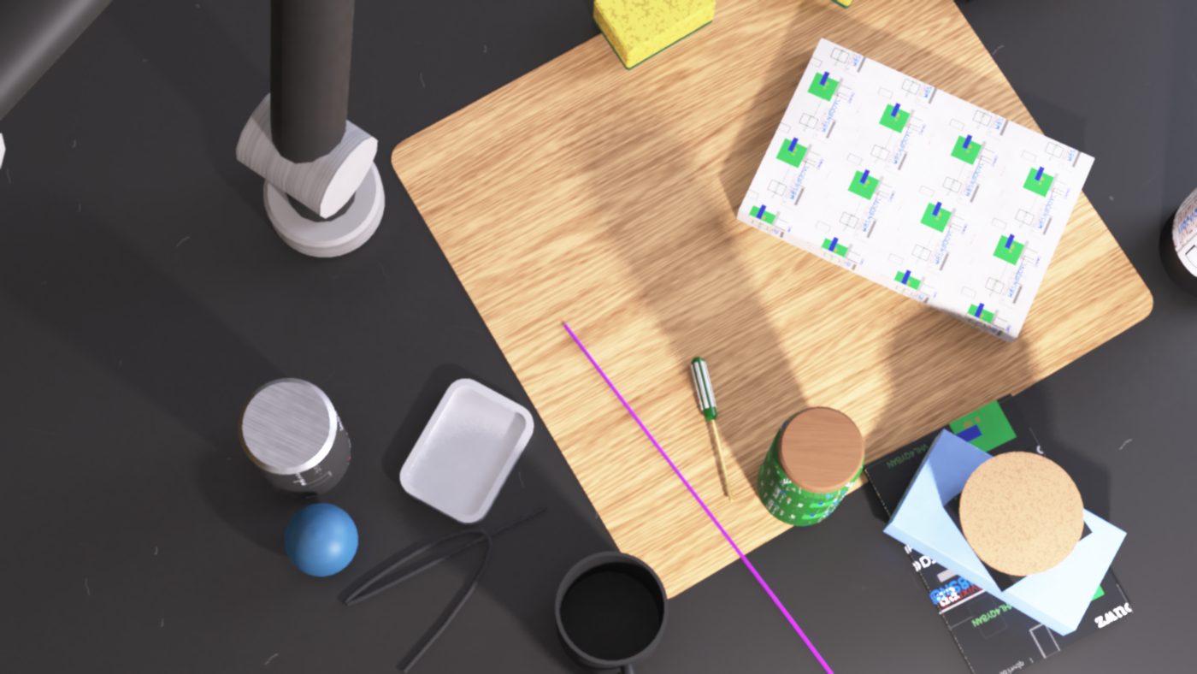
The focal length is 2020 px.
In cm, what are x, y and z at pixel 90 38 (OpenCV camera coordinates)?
(-43.0, -25.2, 170.4)

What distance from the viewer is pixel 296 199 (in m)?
1.585

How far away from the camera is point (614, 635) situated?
158.1cm

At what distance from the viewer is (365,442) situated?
1621 mm

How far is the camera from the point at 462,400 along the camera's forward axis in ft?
5.340

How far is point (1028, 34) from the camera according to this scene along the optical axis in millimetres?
1717

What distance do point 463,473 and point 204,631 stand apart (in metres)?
0.237

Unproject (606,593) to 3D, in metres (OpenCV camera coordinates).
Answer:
(0.006, 0.202, 1.589)

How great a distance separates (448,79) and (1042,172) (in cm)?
50.1

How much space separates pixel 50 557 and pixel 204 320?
0.225 m

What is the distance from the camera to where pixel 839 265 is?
166.2cm

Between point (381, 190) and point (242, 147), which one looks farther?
point (381, 190)

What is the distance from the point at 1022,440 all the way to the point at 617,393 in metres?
0.327

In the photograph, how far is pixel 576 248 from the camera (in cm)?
166.3

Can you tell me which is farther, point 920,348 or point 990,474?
point 920,348

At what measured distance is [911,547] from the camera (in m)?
1.594

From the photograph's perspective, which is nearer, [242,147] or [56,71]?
[242,147]
